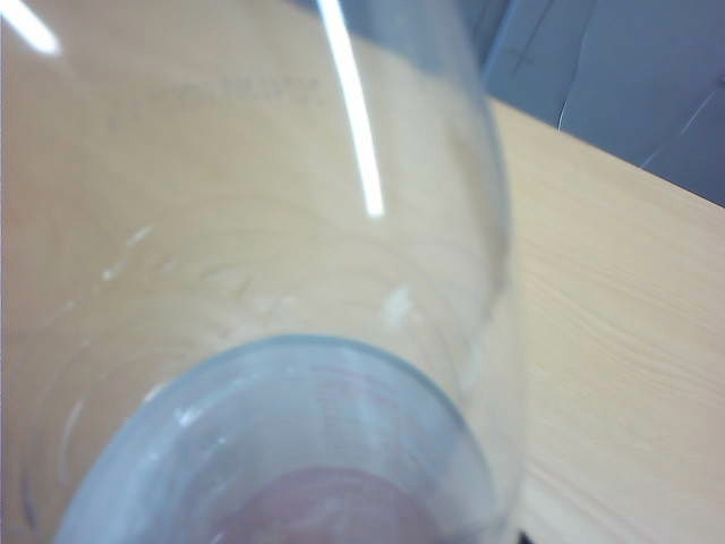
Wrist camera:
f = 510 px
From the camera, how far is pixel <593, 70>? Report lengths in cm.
It's about 148.7 centimeters away.

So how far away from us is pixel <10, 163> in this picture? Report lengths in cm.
Depth: 31.2 centimeters.

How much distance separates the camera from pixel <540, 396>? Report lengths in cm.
The camera is 28.5 centimeters from pixel <540, 396>.

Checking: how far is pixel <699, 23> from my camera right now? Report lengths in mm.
I'd say 1298 millimeters.

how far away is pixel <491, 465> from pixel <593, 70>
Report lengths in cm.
Looks like 152.0 centimeters.

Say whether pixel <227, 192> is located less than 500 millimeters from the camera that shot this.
yep

